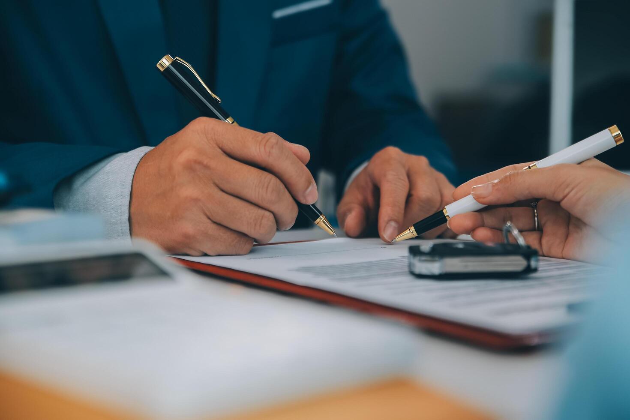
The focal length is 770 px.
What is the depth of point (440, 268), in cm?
39.8
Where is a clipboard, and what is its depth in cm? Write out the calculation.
Location: (380, 310)
Endpoints: (172, 257), (557, 339)
Apparent span = sqrt((557 - 172)^2 + (339 - 257)^2) = 394 px
Actual span: about 17.2 cm
Depth = focal length * actual span / apparent span = 770 * 17.2 / 394 = 33.6 cm
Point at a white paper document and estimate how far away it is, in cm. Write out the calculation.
Location: (425, 295)
Endpoints: (179, 257), (589, 298)
Apparent span = sqrt((589 - 179)^2 + (298 - 257)^2) = 412 px
Actual span: about 21.0 cm
Depth = focal length * actual span / apparent span = 770 * 21.0 / 412 = 39.2 cm
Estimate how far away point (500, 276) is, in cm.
40.6
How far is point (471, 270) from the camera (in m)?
0.399
